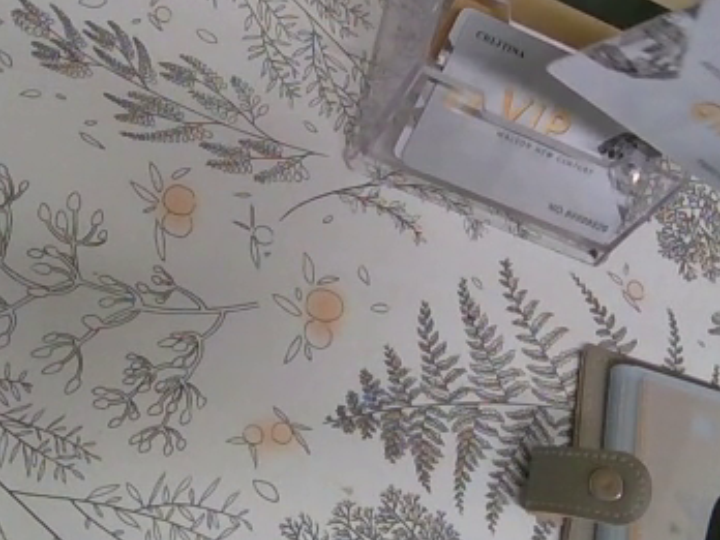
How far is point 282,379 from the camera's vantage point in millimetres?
252

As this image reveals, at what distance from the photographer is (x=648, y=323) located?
31.1 cm

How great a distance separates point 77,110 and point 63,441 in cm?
10.3

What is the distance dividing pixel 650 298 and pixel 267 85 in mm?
165

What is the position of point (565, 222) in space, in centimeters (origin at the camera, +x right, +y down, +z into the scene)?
(7.3, -1.7, 29.6)

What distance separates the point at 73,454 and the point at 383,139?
0.460 feet

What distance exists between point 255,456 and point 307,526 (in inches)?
1.03

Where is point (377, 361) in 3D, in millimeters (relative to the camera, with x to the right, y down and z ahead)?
(5, 30, 266)

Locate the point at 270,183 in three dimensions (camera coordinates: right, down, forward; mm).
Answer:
(-30, -29, 267)

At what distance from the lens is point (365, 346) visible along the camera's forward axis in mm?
265

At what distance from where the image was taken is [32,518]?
0.215 metres

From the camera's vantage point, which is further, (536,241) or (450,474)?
(536,241)

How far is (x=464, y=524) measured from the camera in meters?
0.263

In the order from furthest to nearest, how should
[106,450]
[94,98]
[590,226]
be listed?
1. [590,226]
2. [94,98]
3. [106,450]

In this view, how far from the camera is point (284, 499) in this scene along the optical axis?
0.243 m

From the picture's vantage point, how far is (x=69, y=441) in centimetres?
22.4

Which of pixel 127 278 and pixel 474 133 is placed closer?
pixel 127 278

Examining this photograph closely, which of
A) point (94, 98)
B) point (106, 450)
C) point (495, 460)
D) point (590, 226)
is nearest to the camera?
point (106, 450)

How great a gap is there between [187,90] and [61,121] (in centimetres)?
4.3

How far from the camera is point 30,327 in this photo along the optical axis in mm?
227

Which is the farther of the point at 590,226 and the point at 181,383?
the point at 590,226

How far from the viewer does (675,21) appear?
0.188 m

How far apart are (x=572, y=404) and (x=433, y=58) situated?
0.129m
